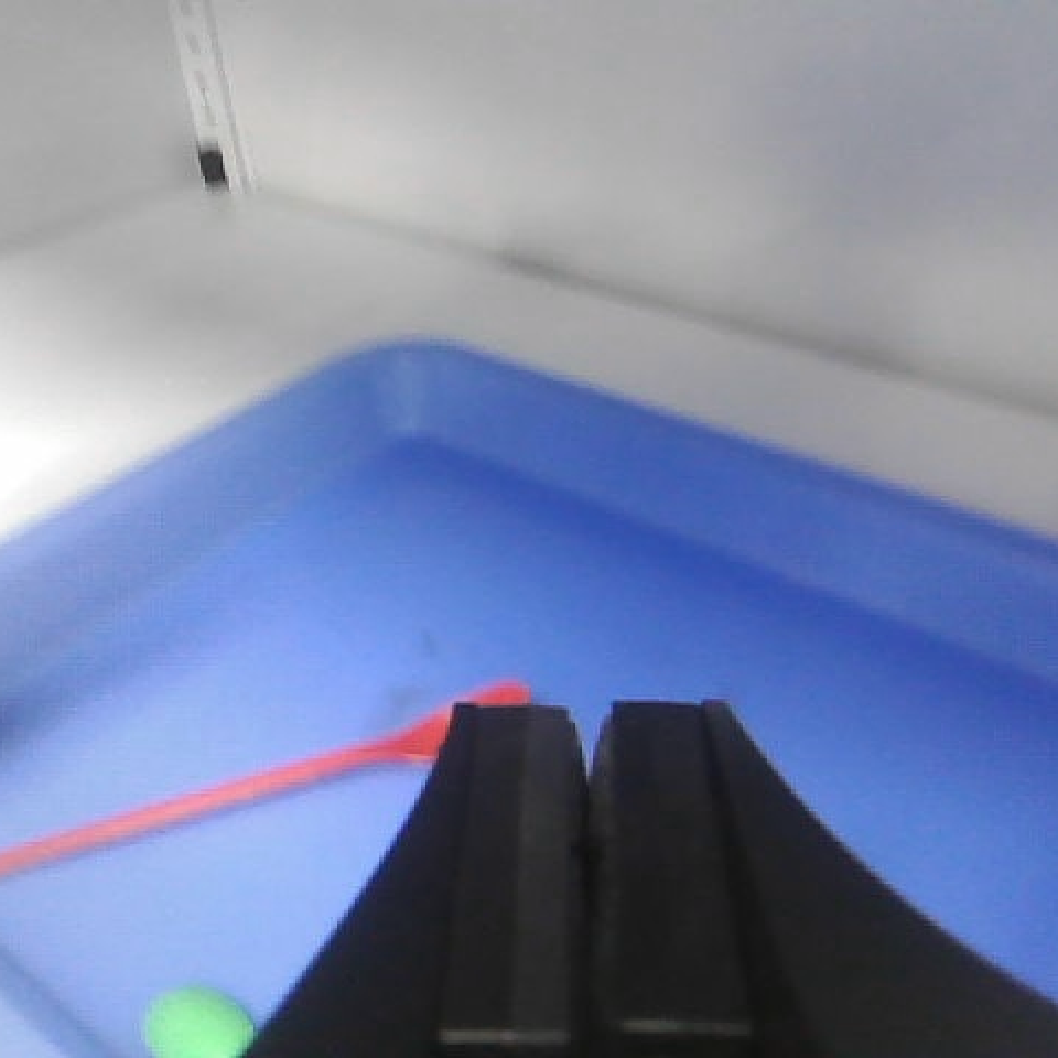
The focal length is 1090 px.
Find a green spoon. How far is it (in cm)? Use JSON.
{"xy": [195, 1023], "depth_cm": 22.3}
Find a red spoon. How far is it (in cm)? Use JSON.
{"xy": [415, 743], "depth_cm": 28.8}
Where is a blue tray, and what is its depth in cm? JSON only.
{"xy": [1037, 728], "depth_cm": 29.5}
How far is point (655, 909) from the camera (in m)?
0.085
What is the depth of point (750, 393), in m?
0.458
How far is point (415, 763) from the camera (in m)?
0.286
